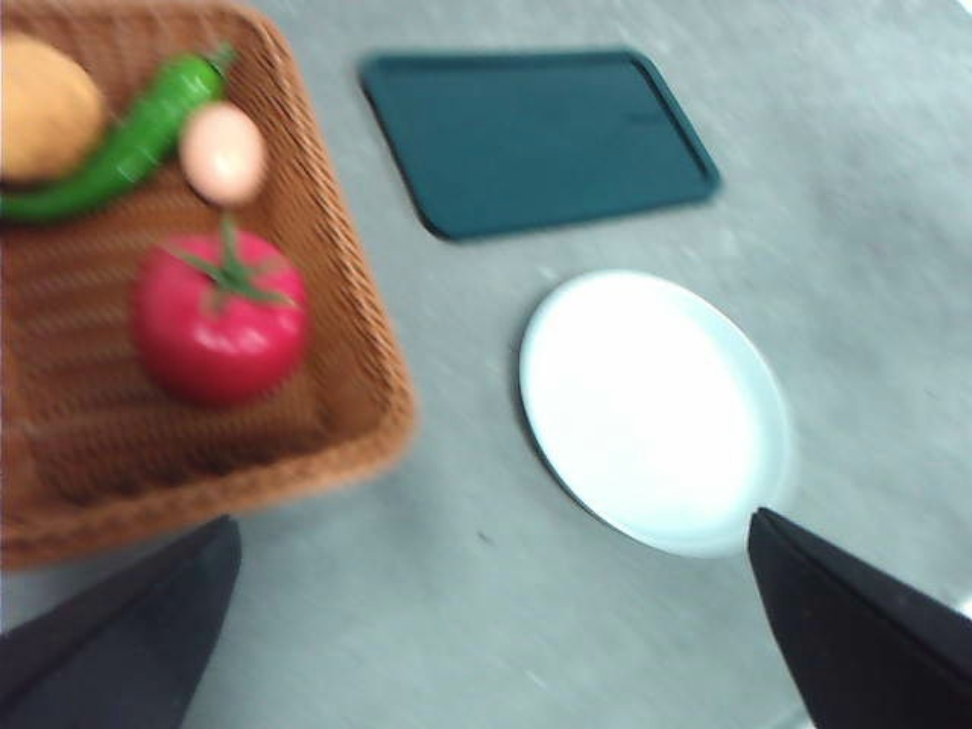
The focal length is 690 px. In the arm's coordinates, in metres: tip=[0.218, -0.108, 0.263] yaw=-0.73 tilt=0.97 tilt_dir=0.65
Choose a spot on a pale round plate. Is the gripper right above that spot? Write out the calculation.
Pale round plate: at (653, 407)
Where the gripper would land: (357, 711)
Error right in the image ~ 0.170 m
Error up in the image ~ 0.182 m
Image right, in the arm's axes = (cos(yaw), sin(yaw)) = (cos(-0.73), sin(-0.73)) = (0.745, -0.667)
Image up, in the arm's axes = (-sin(yaw), cos(yaw)) = (0.667, 0.745)
Move = error right * image right + error up * image up = 0.170 * (0.745, -0.667) + 0.182 * (0.667, 0.745) = (0.248, 0.022) m
Goal = tip + move = (0.218, -0.108) + (0.248, 0.022) = (0.466, -0.086) m
Length of the move = sqrt(0.248**2 + 0.022**2) = 0.249 m
Lined up (within 0.02 m)? 0.249 >= 0.02, so no
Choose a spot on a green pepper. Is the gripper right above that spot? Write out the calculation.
Green pepper: at (123, 145)
Where the gripper would land: (357, 711)
Error right in the image ~ -0.160 m
Error up in the image ~ 0.260 m
Image right, in the arm's axes = (cos(yaw), sin(yaw)) = (cos(-0.73), sin(-0.73)) = (0.745, -0.667)
Image up, in the arm's axes = (-sin(yaw), cos(yaw)) = (0.667, 0.745)
Move = error right * image right + error up * image up = -0.160 * (0.745, -0.667) + 0.260 * (0.667, 0.745) = (0.054, 0.300) m
Goal = tip + move = (0.218, -0.108) + (0.054, 0.300) = (0.272, 0.192) m
Length of the move = sqrt(0.054**2 + 0.300**2) = 0.305 m
Lined up (within 0.02 m)? 0.305 >= 0.02, so no
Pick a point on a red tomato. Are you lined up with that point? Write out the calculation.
Red tomato: at (220, 315)
Where the gripper would land: (357, 711)
Error right in the image ~ -0.085 m
Error up in the image ~ 0.141 m
Image right, in the arm's axes = (cos(yaw), sin(yaw)) = (cos(-0.73), sin(-0.73)) = (0.745, -0.667)
Image up, in the arm's axes = (-sin(yaw), cos(yaw)) = (0.667, 0.745)
Move = error right * image right + error up * image up = -0.085 * (0.745, -0.667) + 0.141 * (0.667, 0.745) = (0.031, 0.162) m
Goal = tip + move = (0.218, -0.108) + (0.031, 0.162) = (0.249, 0.054) m
Length of the move = sqrt(0.031**2 + 0.162**2) = 0.165 m
Lined up (within 0.02 m)? 0.165 >= 0.02, so no
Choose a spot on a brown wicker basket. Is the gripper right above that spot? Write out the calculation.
Brown wicker basket: at (357, 304)
Where the gripper would land: (357, 711)
Error right in the image ~ -0.028 m
Error up in the image ~ 0.174 m
Image right, in the arm's axes = (cos(yaw), sin(yaw)) = (cos(-0.73), sin(-0.73)) = (0.745, -0.667)
Image up, in the arm's axes = (-sin(yaw), cos(yaw)) = (0.667, 0.745)
Move = error right * image right + error up * image up = -0.028 * (0.745, -0.667) + 0.174 * (0.667, 0.745) = (0.095, 0.148) m
Goal = tip + move = (0.218, -0.108) + (0.095, 0.148) = (0.313, 0.040) m
Length of the move = sqrt(0.095**2 + 0.148**2) = 0.176 m
Lined up (within 0.02 m)? 0.176 >= 0.02, so no
